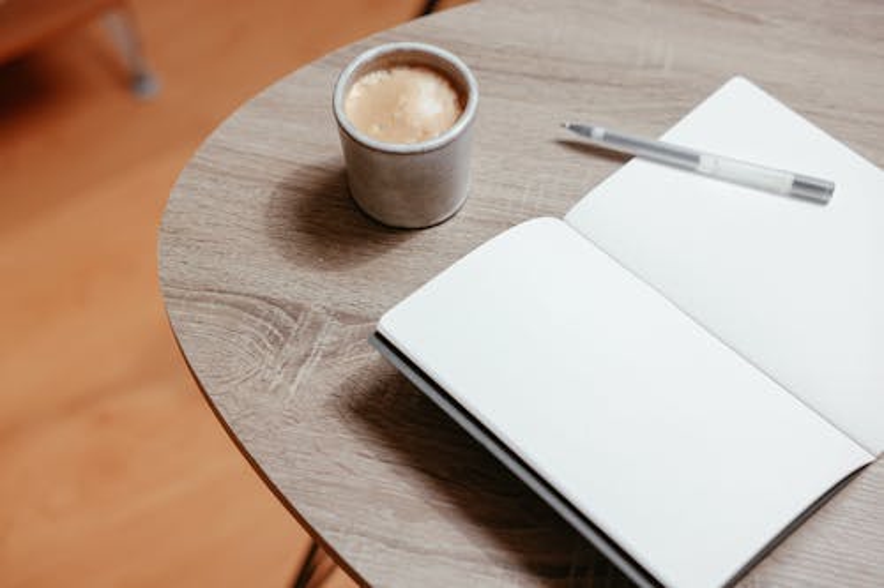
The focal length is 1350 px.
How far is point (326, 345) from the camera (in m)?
0.668
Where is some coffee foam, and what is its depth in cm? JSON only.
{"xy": [403, 105], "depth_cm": 66.9}
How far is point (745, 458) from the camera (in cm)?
59.5
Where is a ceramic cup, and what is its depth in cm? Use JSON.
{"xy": [409, 165], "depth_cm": 65.1}
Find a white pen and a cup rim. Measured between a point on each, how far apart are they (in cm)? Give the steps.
White pen: pixel (711, 165), depth ~ 70.2 cm
Cup rim: pixel (405, 147), depth ~ 64.2 cm
Offset across the image ~ 15.8 cm
Depth offset = 70.2 - 64.2 = 6.0 cm
Straight-line distance = sqrt(offset across the image**2 + depth offset**2) = sqrt(15.8**2 + 6.0**2) = 16.9 cm
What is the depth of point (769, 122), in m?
0.718
